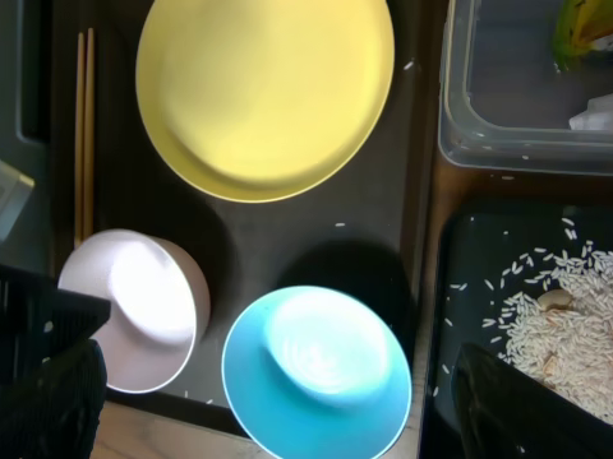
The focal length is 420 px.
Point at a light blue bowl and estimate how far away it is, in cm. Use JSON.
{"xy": [300, 427], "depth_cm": 28.7}
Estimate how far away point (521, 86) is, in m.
0.25
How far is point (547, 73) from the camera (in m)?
0.24
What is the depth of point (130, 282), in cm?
34.0
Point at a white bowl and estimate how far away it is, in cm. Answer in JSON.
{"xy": [128, 268], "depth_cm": 33.5}
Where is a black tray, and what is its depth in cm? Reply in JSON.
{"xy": [479, 250], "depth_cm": 26.4}
